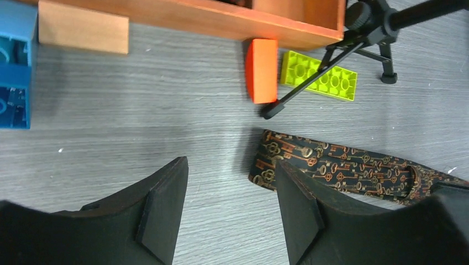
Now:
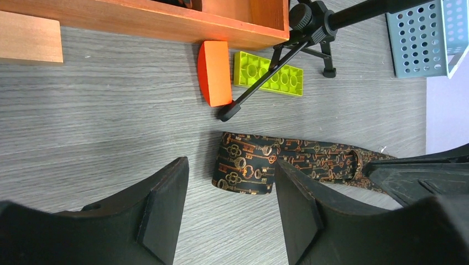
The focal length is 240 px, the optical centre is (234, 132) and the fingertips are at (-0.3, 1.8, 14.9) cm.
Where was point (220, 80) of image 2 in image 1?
[266, 78]
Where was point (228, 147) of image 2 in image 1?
[267, 145]
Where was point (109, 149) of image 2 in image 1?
[158, 134]
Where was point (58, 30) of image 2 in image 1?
[127, 25]
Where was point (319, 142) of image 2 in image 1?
[369, 152]
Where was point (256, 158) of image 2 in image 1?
[294, 158]
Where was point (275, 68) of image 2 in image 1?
[324, 69]
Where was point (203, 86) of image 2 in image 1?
[249, 83]
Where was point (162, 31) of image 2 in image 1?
[214, 28]
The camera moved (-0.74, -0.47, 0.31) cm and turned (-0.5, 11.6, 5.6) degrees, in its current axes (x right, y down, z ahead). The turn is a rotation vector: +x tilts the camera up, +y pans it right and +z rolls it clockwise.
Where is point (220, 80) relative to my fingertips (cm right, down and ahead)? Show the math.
Match in image 1: (266, 78)
Lens distortion: small
Without the rotation = (266, 78) rotated by (0.5, -11.6, -5.6) degrees = (212, 76)
Shift in x = 212 - 220 = -8 px, too small to triangulate
Estimated depth ≈ 21.0 cm
Right of the camera = (x - centre x) * depth / focal length = (220 - 234) * 21.0 / 240 = -1.2 cm
Down from the camera = (y - centre y) * depth / focal length = (80 - 132) * 21.0 / 240 = -4.5 cm
From the fingertips = (right, down, depth) - fingertips = (-1.2, -4.5, 21.0) - (-0.3, 1.8, 14.9) = (-0.9, -6.3, 6.1) cm
Between the fingers? no
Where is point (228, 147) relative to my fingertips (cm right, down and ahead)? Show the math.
Match in image 1: (267, 145)
Lens distortion: small
Without the rotation = (267, 145) rotated by (0.5, -11.6, -5.6) degrees = (219, 142)
Shift in x = 219 - 228 = -9 px, too small to triangulate
Estimated depth ≈ 20.4 cm
Right of the camera = (x - centre x) * depth / focal length = (228 - 234) * 20.4 / 240 = -0.5 cm
Down from the camera = (y - centre y) * depth / focal length = (147 - 132) * 20.4 / 240 = 1.3 cm
From the fingertips = (right, down, depth) - fingertips = (-0.5, 1.3, 20.4) - (-0.3, 1.8, 14.9) = (-0.2, -0.5, 5.5) cm
Between the fingers? no
